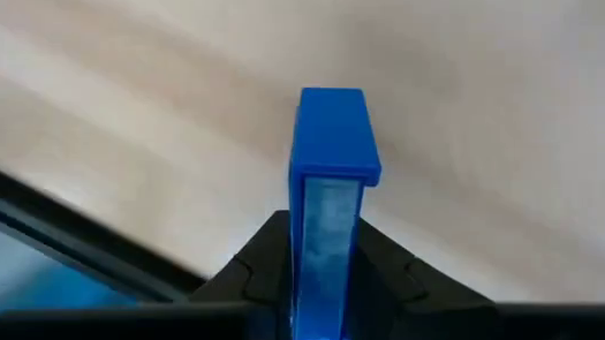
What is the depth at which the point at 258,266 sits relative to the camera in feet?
0.23

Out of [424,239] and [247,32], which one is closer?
[247,32]

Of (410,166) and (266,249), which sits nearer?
(266,249)

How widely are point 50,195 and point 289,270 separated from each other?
0.14 meters

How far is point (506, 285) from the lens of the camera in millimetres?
146

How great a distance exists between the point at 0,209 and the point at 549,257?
23.0 cm

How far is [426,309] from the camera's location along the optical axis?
0.184 feet

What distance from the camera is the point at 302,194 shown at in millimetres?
74

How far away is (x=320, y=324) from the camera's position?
0.09 metres

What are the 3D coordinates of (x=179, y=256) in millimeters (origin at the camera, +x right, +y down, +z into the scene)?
(-56, 39, 167)

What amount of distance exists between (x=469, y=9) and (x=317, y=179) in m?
0.08

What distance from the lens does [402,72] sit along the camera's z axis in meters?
0.12

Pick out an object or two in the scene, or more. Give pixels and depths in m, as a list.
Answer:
- blue block (332,199): 0.073 m

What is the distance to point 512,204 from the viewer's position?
0.434ft

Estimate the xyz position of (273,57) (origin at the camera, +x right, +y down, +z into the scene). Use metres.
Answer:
(-0.010, -0.038, 0.123)

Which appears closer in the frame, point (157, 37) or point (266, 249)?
point (266, 249)

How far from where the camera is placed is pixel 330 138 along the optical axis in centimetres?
7.9
